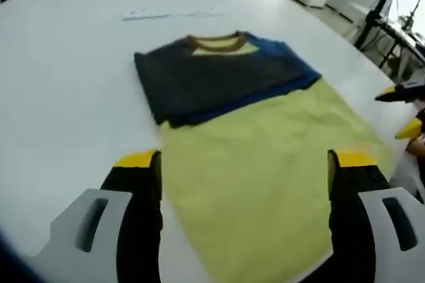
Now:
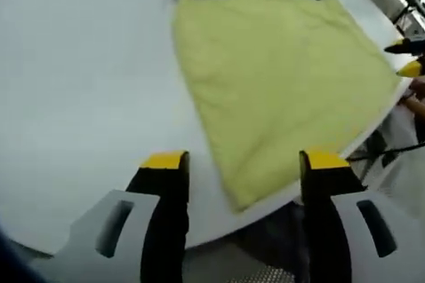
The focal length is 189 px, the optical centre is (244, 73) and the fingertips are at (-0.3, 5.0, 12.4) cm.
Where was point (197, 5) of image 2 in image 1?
[179, 139]
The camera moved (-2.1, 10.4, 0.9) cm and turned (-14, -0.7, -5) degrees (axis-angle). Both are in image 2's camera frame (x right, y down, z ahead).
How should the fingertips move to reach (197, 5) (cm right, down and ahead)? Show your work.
In image 1: (179, 139)
Lens distortion: too large to triangulate
Depth by eye ≈ 21.5 cm
Right of the camera ≈ -5.6 cm
Down from the camera ≈ -8.3 cm
From the fingertips = (right, down, depth) − fingertips = (-5.6, -8.3, 21.5) − (-0.3, 5.0, 12.4) = (-5.3, -13.3, 9.1) cm
Is that point where the fingertips would close? no
